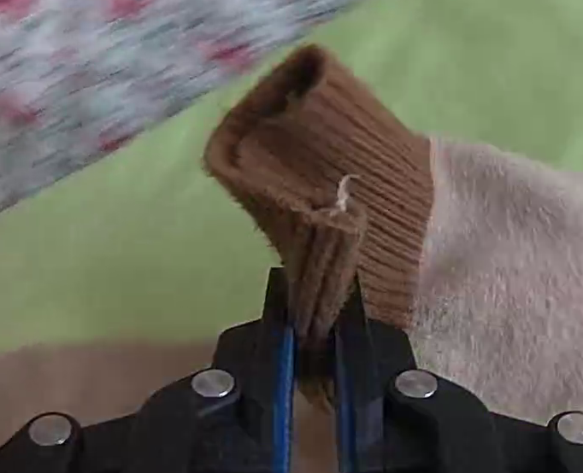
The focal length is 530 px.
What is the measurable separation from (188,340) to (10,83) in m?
0.277

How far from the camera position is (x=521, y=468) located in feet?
0.224

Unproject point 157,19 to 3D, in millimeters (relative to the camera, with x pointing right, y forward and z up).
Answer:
(-111, 396, 175)

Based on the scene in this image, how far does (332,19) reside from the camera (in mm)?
396

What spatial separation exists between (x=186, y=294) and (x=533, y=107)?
233 mm

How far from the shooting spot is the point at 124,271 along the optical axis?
0.375m

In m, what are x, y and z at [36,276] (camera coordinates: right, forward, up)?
(-0.225, 0.430, -0.042)

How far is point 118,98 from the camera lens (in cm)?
43.4

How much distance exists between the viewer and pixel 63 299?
0.398 m

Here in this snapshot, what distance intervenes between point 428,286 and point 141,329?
244 mm

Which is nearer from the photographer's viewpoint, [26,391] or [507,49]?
[507,49]

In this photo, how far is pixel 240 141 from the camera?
9.9 centimetres

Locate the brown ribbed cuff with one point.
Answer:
(322, 183)

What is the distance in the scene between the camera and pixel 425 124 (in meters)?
0.291

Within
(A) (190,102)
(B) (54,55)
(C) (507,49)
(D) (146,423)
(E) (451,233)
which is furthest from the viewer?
(A) (190,102)

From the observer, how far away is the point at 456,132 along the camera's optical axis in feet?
0.905

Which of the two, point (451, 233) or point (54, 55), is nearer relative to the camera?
point (451, 233)

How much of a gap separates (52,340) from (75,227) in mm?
105
